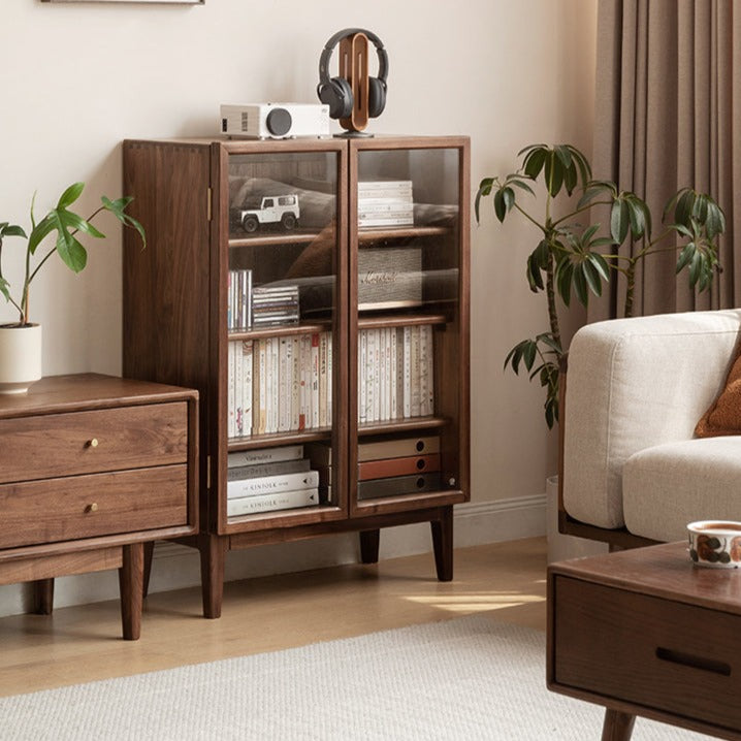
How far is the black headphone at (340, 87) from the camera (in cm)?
571.6
